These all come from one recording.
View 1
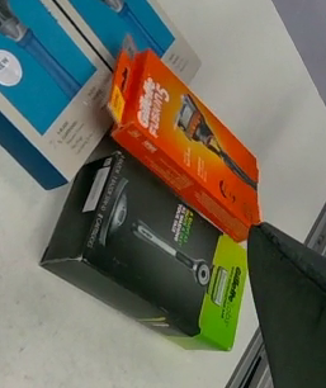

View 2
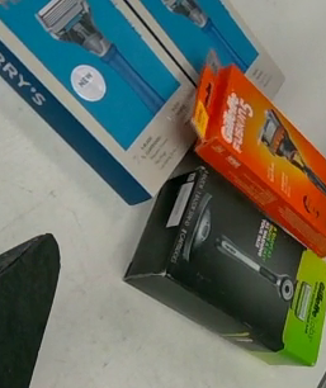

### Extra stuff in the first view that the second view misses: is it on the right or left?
Right.

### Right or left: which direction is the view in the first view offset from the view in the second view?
Right.

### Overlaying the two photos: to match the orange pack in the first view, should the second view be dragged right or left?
Left.

